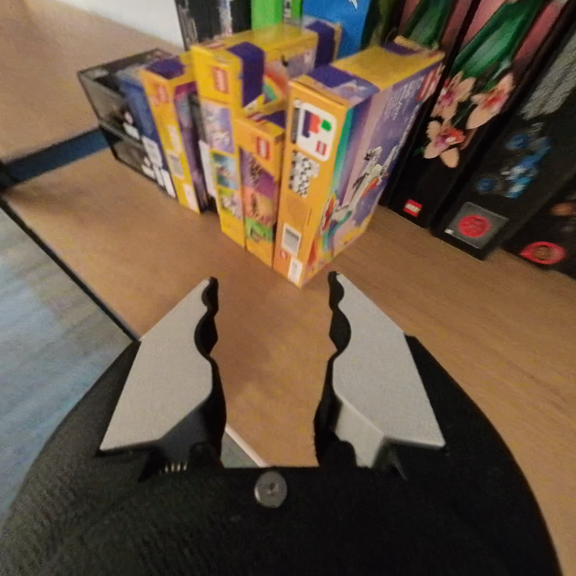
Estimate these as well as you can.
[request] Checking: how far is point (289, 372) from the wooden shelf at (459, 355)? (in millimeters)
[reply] 179 millimeters
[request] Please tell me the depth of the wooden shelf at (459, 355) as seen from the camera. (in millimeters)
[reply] 287 millimeters
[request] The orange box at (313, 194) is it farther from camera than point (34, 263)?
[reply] no
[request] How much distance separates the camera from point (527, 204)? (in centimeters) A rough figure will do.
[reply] 30 centimeters
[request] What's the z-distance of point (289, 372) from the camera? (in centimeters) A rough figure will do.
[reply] 26 centimeters
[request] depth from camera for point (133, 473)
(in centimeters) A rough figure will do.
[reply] 5 centimeters
